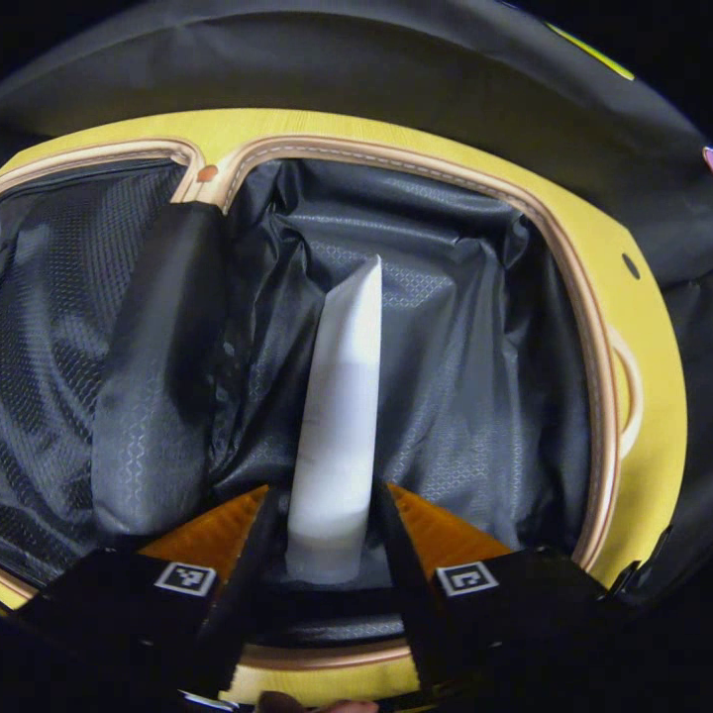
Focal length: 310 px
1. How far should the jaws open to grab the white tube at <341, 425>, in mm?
The white tube at <341, 425> has a width of 32 millimeters.
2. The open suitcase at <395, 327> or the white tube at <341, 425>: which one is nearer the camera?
Of the open suitcase at <395, 327> and the white tube at <341, 425>, nearest the camera position is the white tube.
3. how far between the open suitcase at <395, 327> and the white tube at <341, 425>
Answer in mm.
The 3D distance between the open suitcase at <395, 327> and the white tube at <341, 425> comes to 82 millimeters.
